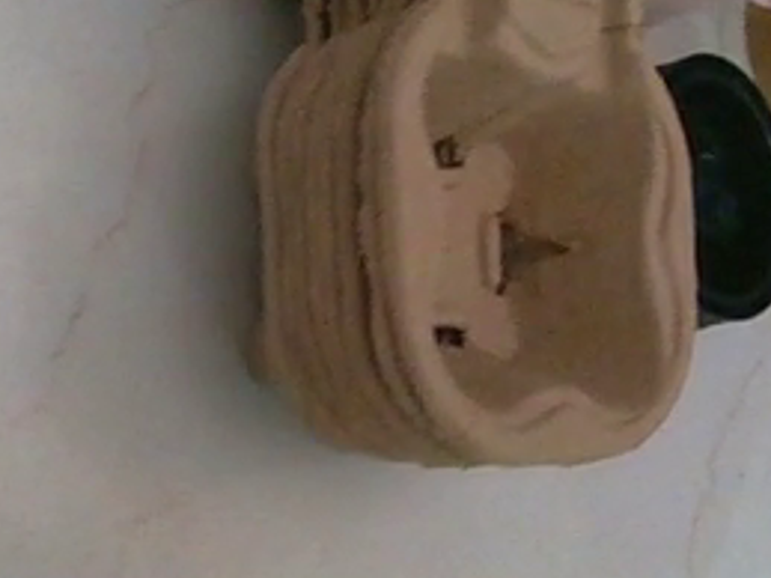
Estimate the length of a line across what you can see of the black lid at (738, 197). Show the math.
Actual size ≈ 8.9 cm
Endpoints: (715, 54), (757, 313)
Apparent size = √((757 - 715)² + (313 - 54)²) = 262 px
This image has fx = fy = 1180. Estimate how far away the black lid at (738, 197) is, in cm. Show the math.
Distance from the camera = focal length × actual size / apparent size = 1180 × 8.9 / 262 = 40.1 cm
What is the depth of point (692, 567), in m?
0.426
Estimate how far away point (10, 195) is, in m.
0.266
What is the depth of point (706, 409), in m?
0.444
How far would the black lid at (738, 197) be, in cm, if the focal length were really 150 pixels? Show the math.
Distance from the camera = focal length × actual size / apparent size = 150 × 8.9 / 262 = 5.1 cm
